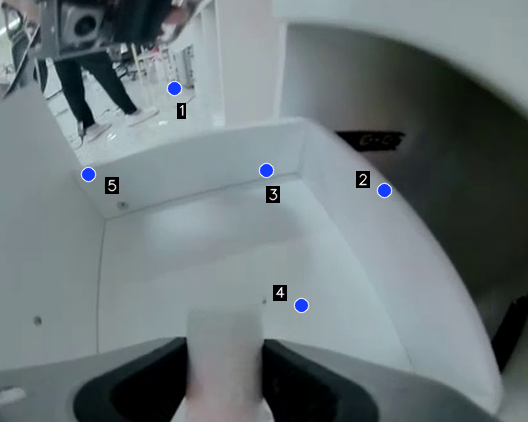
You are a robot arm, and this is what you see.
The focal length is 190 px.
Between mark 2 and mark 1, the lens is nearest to mark 2.
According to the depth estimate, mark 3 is 25cm from the camera.
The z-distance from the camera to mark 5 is 16cm.
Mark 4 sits 18cm from the camera.
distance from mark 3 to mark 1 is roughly 197cm
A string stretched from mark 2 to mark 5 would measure 30cm.
